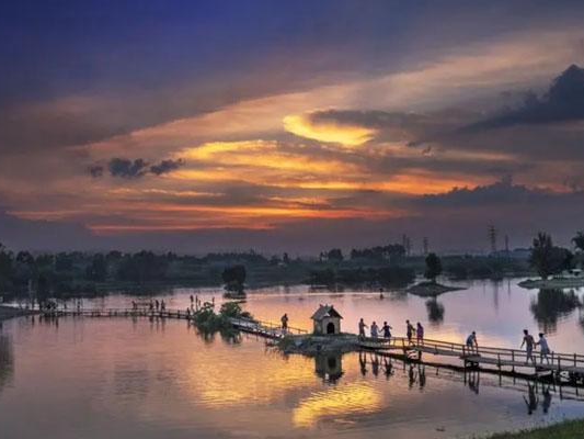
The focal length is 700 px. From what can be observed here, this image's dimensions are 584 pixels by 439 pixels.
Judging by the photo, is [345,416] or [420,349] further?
[420,349]

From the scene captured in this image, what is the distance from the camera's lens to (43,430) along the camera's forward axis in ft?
120

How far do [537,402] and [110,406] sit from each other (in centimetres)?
2481

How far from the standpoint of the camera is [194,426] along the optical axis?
3605 centimetres

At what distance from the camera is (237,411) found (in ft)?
128

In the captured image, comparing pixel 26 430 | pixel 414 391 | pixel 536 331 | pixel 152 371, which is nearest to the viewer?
pixel 26 430

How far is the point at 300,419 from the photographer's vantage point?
1444 inches

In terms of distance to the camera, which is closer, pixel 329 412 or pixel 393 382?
pixel 329 412

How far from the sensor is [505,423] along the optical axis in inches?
1401

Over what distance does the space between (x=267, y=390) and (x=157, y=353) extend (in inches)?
882

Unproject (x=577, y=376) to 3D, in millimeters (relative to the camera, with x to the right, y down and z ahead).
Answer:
(18319, 10082, 45243)

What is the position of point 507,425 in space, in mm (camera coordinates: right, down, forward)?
(10721, 10213, 35023)

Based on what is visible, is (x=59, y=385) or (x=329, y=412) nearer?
(x=329, y=412)

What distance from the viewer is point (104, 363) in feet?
192

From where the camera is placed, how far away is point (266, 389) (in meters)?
45.3

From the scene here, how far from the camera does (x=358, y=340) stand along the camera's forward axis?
6455cm

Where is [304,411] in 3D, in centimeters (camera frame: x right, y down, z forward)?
(66, 1058, 3880)

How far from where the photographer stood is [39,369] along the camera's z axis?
57.3 metres

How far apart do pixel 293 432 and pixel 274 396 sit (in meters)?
8.66

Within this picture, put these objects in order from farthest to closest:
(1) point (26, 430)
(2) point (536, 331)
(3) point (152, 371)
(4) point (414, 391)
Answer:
1. (2) point (536, 331)
2. (3) point (152, 371)
3. (4) point (414, 391)
4. (1) point (26, 430)

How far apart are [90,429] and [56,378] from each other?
17.3m

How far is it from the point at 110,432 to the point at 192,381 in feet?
44.7

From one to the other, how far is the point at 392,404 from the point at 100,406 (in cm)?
1719
